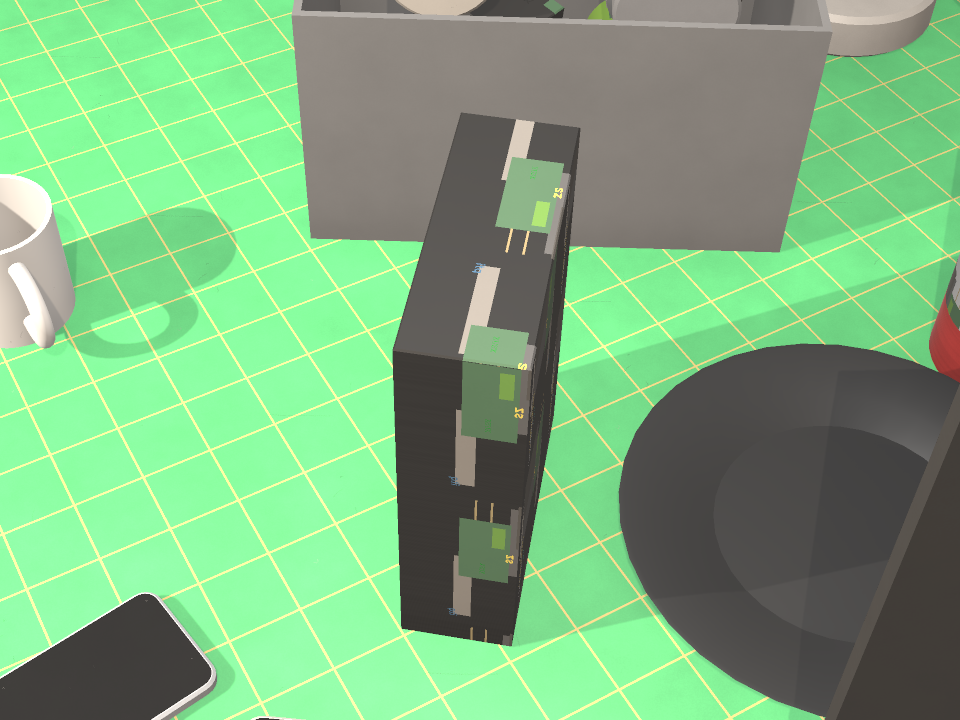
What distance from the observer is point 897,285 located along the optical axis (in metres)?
0.93

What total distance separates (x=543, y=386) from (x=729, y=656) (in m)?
0.17

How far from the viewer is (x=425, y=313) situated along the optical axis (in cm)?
61.3

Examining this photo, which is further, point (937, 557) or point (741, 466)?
point (741, 466)

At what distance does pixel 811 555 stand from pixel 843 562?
0.02 metres

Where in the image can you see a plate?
(779, 505)

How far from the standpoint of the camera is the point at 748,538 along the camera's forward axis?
2.611 feet

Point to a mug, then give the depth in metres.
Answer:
(31,267), 0.845 metres

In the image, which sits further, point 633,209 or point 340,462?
point 633,209

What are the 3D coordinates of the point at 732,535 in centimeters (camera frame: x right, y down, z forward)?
(13.6, 9.4, 79.7)

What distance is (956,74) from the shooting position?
3.535ft

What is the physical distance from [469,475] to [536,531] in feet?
0.52

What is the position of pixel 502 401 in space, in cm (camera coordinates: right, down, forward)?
(0.9, 1.7, 61.1)

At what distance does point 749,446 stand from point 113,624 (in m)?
0.36

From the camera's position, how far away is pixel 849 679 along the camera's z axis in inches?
21.73

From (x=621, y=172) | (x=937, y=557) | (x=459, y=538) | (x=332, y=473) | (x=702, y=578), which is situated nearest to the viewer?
(x=937, y=557)

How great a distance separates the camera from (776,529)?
0.80 metres

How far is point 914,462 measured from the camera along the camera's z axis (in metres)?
0.83

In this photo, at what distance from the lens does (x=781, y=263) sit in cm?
94.3
